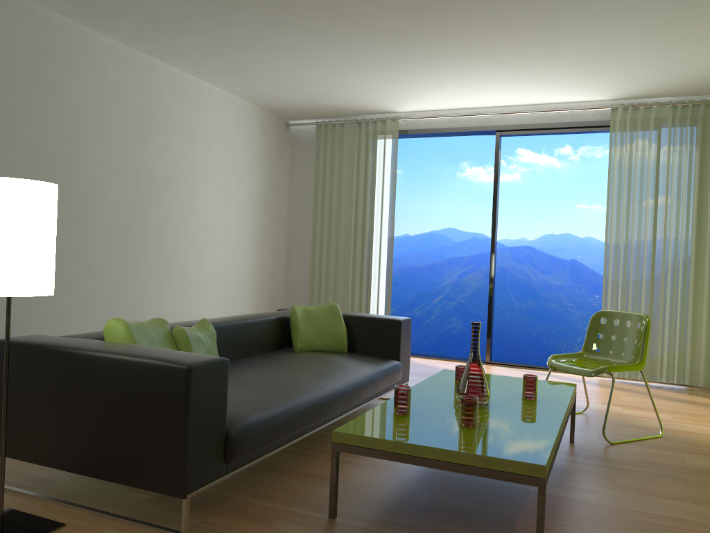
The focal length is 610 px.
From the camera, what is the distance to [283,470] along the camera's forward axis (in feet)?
9.67

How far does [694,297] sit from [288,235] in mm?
4287

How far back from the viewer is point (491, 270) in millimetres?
6405

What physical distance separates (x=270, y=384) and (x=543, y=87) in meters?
3.85

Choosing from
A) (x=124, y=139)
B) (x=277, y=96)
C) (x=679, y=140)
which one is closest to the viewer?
(x=124, y=139)

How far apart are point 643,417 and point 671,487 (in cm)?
151

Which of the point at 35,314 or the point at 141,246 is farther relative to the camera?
the point at 141,246

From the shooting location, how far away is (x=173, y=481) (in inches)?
86.4

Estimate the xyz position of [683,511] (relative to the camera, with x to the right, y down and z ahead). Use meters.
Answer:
(1.42, 1.05, 2.65)

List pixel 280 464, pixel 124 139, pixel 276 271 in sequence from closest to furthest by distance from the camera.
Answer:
pixel 280 464 → pixel 124 139 → pixel 276 271

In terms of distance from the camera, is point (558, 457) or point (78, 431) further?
point (558, 457)

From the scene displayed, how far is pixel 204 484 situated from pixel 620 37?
12.8ft

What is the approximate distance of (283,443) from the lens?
111 inches

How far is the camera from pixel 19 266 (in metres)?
2.07

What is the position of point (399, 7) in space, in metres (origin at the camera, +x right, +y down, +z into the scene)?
(0.28, -1.64, 3.90)

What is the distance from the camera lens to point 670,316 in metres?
5.59

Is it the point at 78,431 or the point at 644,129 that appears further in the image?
the point at 644,129

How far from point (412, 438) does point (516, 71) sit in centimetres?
372

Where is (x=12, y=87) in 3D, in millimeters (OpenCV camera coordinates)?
(-2207, -1149, 3959)

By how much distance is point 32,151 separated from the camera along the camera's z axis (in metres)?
4.12

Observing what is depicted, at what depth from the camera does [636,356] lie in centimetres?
393

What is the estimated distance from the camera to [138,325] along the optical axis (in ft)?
9.16

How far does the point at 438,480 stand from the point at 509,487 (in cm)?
33
